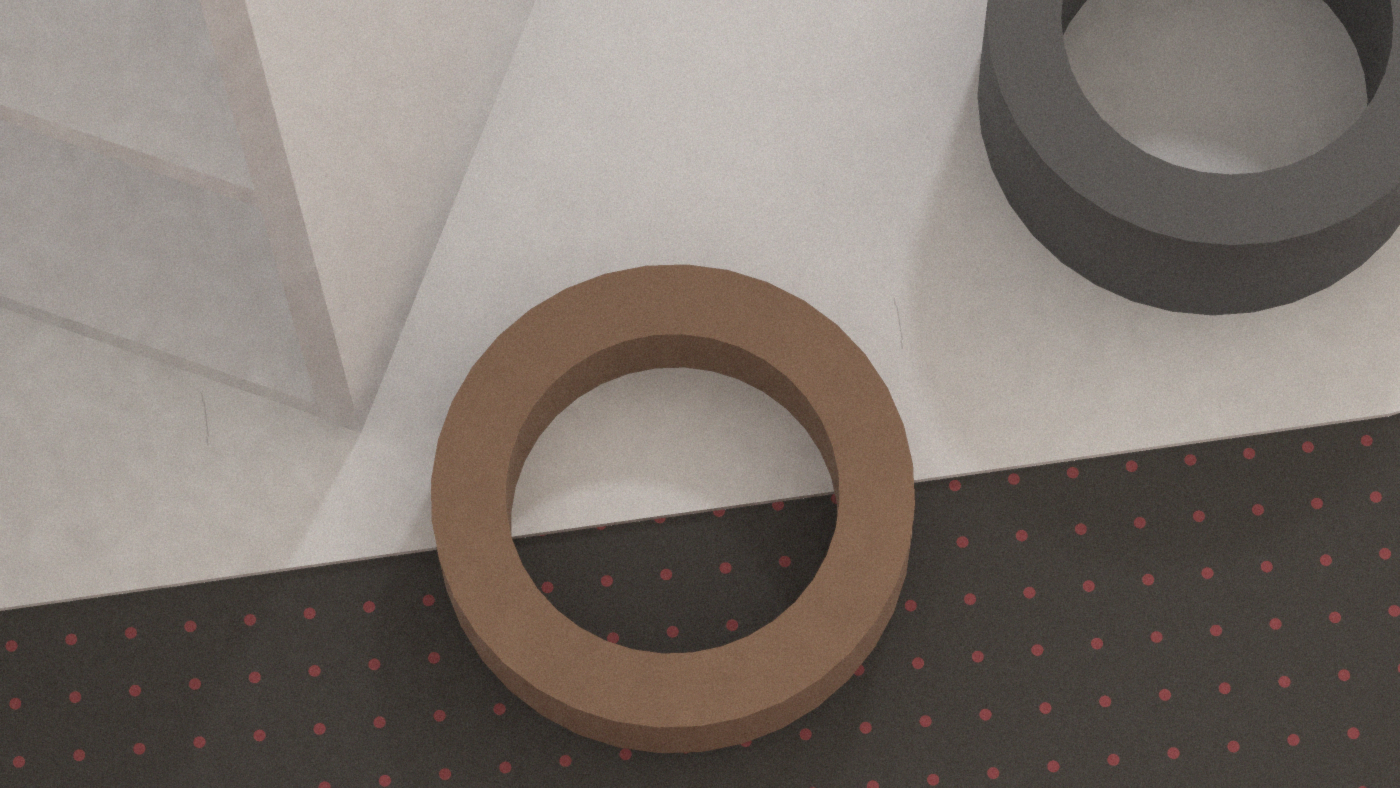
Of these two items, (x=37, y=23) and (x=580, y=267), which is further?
(x=580, y=267)

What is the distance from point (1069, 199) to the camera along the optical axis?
1.060 m

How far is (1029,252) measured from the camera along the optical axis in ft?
3.605

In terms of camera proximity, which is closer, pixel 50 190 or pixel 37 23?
pixel 37 23

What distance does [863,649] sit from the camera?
1.057 m

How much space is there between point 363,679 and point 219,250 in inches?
4.23

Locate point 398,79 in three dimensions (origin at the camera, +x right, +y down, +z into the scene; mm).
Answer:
(-65, -67, 996)

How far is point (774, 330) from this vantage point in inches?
42.05

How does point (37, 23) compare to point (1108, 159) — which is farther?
point (1108, 159)

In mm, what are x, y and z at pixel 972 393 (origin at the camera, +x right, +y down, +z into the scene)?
(64, 0, 1088)

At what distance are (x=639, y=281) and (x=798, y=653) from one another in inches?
3.78

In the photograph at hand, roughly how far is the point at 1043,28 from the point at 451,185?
5.69 inches

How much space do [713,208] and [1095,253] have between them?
0.304 ft

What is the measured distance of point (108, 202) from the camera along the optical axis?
109.5 centimetres

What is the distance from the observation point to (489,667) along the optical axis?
3.502ft

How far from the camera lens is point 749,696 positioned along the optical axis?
1041 mm

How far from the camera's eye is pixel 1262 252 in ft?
3.457

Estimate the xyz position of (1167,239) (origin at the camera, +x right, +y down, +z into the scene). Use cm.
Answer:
(10.6, -3.5, 105.1)

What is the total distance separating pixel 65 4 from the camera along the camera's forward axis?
0.960m

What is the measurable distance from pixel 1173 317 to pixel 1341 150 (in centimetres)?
6.4

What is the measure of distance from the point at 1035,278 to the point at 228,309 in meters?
0.190
